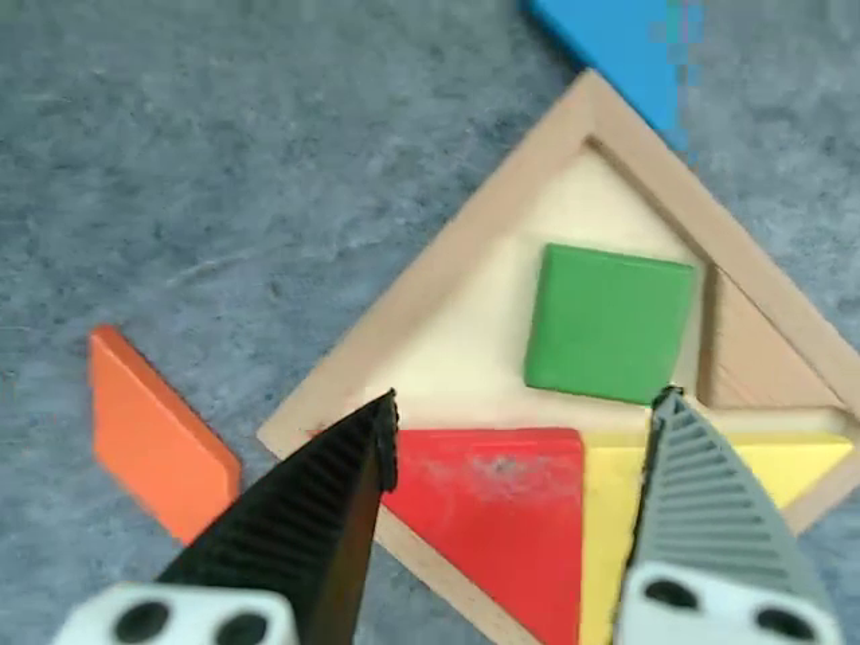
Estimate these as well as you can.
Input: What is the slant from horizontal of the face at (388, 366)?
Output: 3°
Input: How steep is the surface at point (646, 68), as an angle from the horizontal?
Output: 8°
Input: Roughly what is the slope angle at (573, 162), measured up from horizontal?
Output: 23°
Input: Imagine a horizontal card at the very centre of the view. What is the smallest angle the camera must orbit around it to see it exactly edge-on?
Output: 77°
